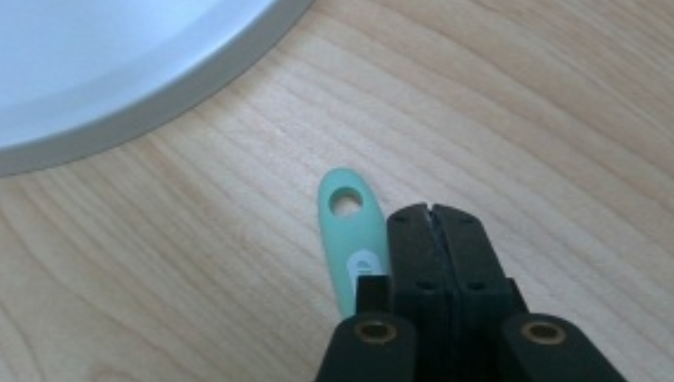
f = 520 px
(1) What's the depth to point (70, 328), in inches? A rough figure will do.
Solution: I'd estimate 5 in.
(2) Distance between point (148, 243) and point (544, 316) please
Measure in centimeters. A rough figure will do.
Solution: The distance is about 9 cm.
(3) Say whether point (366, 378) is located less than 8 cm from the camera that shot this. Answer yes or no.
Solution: Yes
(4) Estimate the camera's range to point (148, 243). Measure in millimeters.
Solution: Estimated at 128 mm.
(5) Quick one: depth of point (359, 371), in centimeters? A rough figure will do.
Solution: 6 cm or so.
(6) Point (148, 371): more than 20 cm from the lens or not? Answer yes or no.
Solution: No
